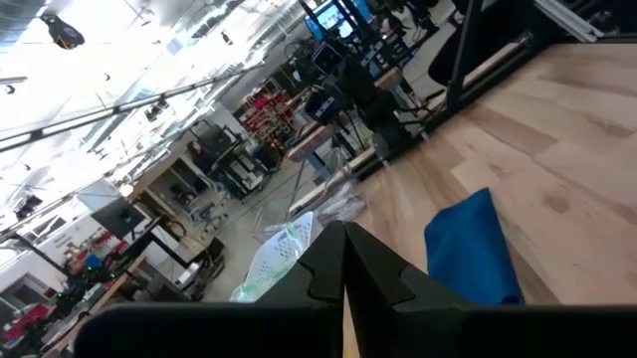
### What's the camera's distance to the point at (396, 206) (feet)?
1.9

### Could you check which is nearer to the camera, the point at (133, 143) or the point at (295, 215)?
point at (295, 215)

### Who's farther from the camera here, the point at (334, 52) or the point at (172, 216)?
point at (172, 216)

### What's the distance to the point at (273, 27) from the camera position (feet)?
15.7

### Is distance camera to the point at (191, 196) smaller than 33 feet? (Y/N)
Y

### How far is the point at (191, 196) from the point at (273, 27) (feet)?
9.5

